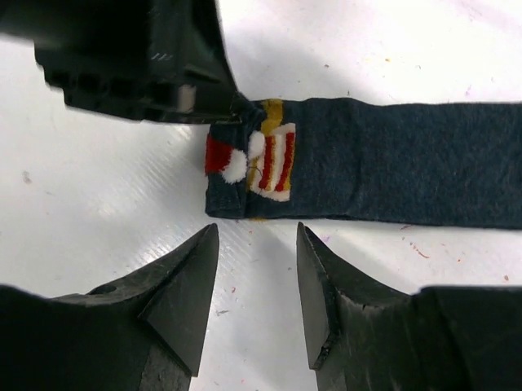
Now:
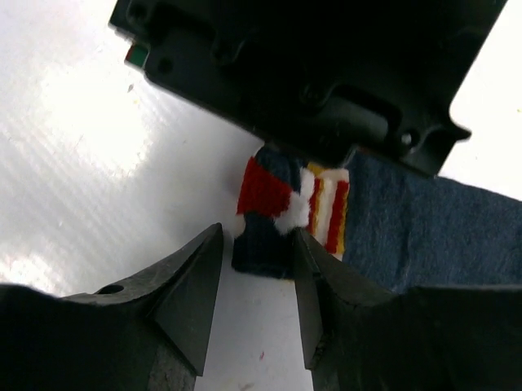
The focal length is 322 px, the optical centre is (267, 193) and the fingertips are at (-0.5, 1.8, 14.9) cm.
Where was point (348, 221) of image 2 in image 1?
[294, 163]
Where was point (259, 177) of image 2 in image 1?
[210, 145]
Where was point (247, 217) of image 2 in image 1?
[208, 177]
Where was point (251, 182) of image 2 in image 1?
[207, 152]
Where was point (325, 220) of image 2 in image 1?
[279, 166]
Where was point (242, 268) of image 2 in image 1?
[212, 213]
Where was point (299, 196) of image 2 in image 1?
[247, 153]
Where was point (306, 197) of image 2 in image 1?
[256, 152]
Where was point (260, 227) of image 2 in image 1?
[214, 180]
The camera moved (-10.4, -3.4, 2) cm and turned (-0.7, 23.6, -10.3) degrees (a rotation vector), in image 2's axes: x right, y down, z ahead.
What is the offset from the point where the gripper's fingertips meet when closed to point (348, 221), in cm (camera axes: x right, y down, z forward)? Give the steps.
Match in image 1: (294, 163)
Lens distortion: small
With the camera's turn undone = (294, 163) rotated by (0.7, -23.6, 10.3) degrees = (164, 151)
Disparity in x = 164 - 348 = -184 px
Pixels from centre = 164 - 267 = -103 px
Depth = (focal length · move right - pixels from centre · move ahead) / disparity = (322 · (-10.4) - (-103) · 2) / (-184) = (-3348.8 - (-206)) / (-184) = -3142.8 / (-184) = 17.1 cm
Right of the camera = (x - centre x) · depth / focal length = (348 - 267) · 17.1 / 322 = 4.3 cm
Down from the camera = (y - centre y) · depth / focal length = (221 - 193) · 17.1 / 322 = 1.5 cm
Offset = (right, down, depth) - fingertips = (4.3, 1.5, 17.1) - (-0.5, 1.8, 14.9) = (4.8, -0.3, 2.2) cm
Would closing now pinch that exact spot? no
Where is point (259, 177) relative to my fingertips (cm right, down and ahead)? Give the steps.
Match in image 1: (210, 145)
Lens distortion: small
With the camera's turn undone = (210, 145) rotated by (0.7, -23.6, 10.3) degrees = (66, 108)
Disparity in x = 66 - 259 = -193 px
Pixels from centre = 66 - 267 = -201 px
Depth = (focal length · move right - pixels from centre · move ahead) / disparity = (322 · (-10.4) - (-201) · 2) / (-193) = (-3348.8 - (-402)) / (-193) = -2946.8 / (-193) = 15.3 cm
Right of the camera = (x - centre x) · depth / focal length = (259 - 267) · 15.3 / 322 = -0.4 cm
Down from the camera = (y - centre y) · depth / focal length = (177 - 193) · 15.3 / 322 = -0.8 cm
Offset = (right, down, depth) - fingertips = (-0.4, -0.8, 15.3) - (-0.5, 1.8, 14.9) = (0.1, -2.6, 0.4) cm
Would closing now pinch that exact spot? no
